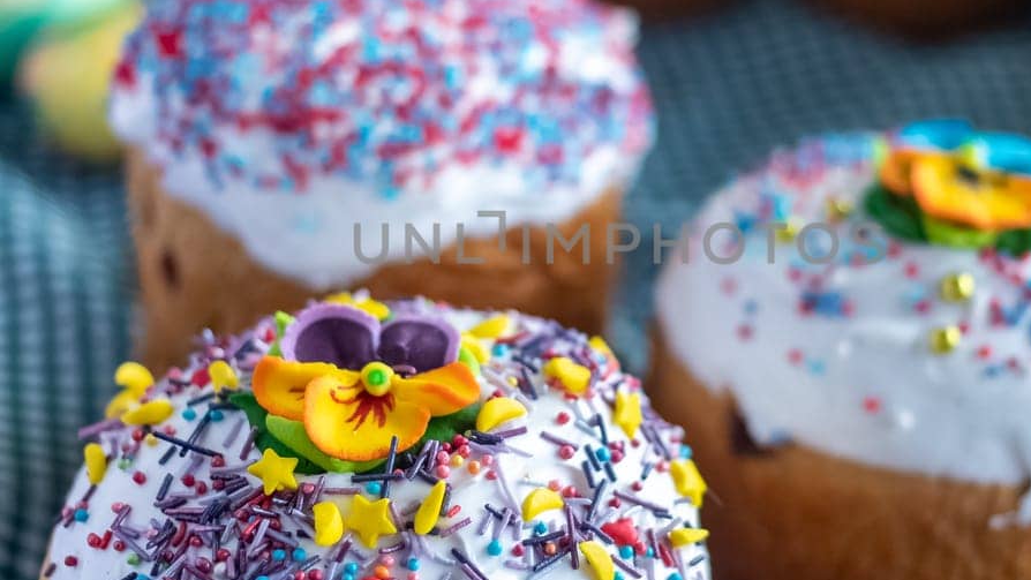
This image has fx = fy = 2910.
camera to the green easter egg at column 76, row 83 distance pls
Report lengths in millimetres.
621 mm
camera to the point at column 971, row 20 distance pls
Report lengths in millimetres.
703 mm
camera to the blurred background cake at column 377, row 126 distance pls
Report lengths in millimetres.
489 mm
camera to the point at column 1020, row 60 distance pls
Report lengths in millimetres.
663 mm
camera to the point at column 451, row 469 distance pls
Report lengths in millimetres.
409 mm
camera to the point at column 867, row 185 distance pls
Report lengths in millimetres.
485 mm
